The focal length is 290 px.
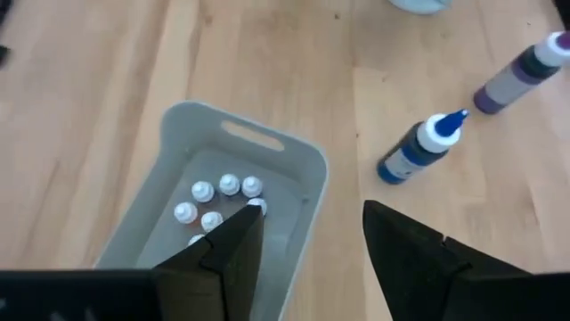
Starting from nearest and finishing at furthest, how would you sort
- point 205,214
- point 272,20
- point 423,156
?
point 423,156 → point 205,214 → point 272,20

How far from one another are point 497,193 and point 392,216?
270 mm

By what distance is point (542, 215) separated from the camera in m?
0.28

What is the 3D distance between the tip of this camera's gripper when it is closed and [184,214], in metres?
0.16

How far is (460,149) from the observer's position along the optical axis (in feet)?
1.00

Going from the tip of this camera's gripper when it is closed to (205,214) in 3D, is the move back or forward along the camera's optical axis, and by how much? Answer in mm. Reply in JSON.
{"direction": "forward", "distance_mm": 138}

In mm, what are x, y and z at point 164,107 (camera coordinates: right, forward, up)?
(-127, 298, 56)

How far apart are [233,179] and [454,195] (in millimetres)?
218

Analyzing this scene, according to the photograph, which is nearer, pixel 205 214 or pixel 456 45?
pixel 205 214

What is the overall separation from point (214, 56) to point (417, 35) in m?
0.25

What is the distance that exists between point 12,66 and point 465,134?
488mm

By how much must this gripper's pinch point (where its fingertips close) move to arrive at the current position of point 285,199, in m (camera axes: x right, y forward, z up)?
(-0.012, 0.164, -0.017)

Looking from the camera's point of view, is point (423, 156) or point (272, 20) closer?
point (423, 156)

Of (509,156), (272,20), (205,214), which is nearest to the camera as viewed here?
(205,214)

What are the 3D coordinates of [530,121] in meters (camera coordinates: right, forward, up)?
(0.274, 0.322, 0.045)

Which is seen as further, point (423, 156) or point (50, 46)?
point (50, 46)

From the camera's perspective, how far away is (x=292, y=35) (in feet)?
1.13

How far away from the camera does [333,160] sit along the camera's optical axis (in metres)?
0.29

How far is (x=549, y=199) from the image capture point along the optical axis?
0.954 ft

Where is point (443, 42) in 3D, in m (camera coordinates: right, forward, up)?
(0.194, 0.354, 0.147)

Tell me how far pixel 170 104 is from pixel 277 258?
0.617 ft

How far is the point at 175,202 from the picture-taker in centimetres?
26.4

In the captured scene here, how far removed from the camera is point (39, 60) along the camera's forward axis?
0.31 meters

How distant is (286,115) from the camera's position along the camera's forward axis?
30.5 cm

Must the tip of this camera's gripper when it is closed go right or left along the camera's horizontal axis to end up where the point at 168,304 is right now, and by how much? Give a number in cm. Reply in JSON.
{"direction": "left", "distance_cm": 2.6}

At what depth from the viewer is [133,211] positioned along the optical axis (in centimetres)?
22.6

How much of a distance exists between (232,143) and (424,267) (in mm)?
213
